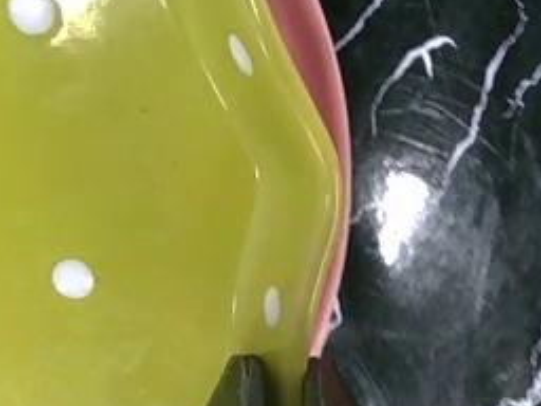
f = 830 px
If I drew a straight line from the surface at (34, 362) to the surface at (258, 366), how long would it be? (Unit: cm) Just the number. 4.6
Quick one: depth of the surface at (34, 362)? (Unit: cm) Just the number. 15.6
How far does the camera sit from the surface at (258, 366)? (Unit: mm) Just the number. 138
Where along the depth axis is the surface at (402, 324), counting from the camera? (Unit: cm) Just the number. 20.3
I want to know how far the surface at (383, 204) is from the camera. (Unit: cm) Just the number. 19.9
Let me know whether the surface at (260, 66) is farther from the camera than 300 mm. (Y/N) N
